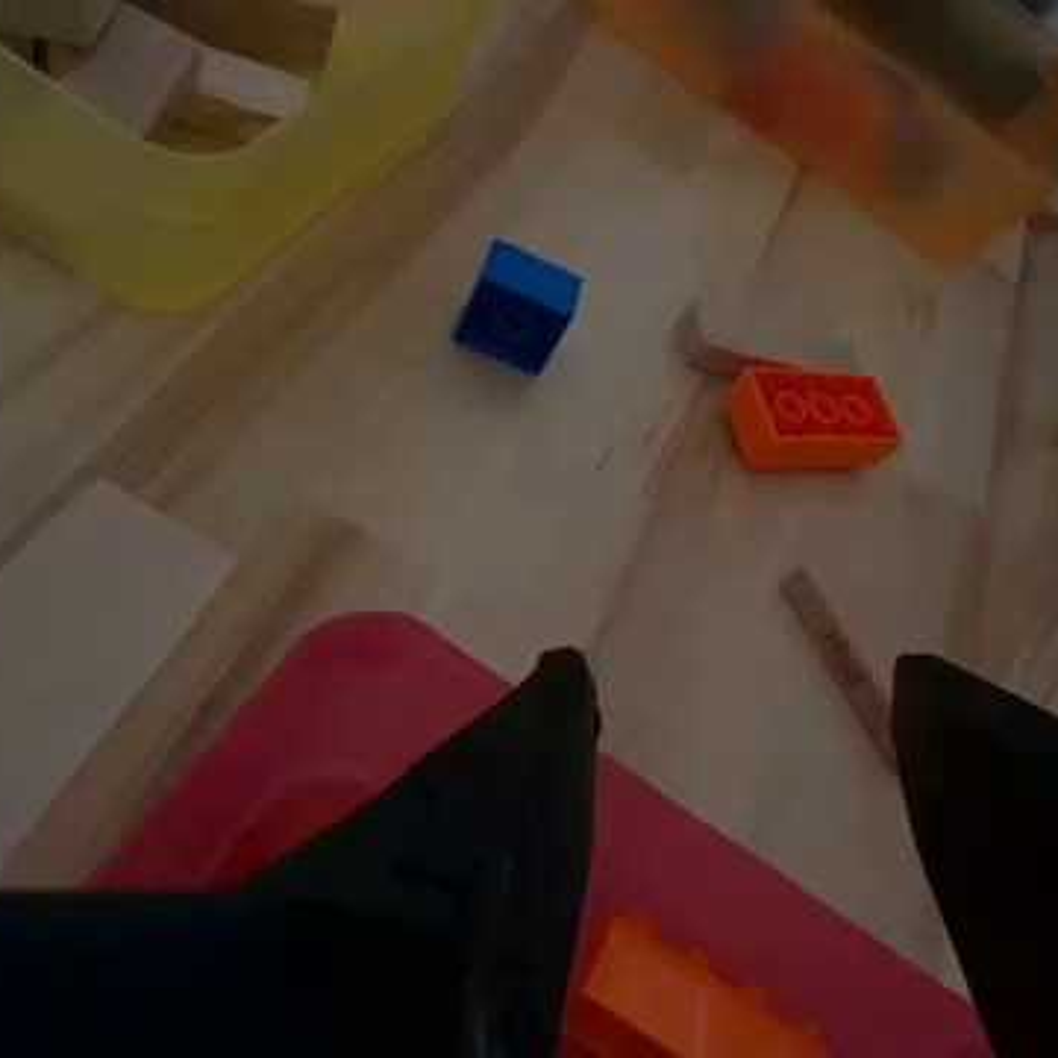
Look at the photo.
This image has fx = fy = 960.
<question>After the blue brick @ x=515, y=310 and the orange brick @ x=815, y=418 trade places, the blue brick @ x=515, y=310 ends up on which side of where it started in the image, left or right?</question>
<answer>Right</answer>
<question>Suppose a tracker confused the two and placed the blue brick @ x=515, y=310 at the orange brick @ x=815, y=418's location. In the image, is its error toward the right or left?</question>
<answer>Right</answer>
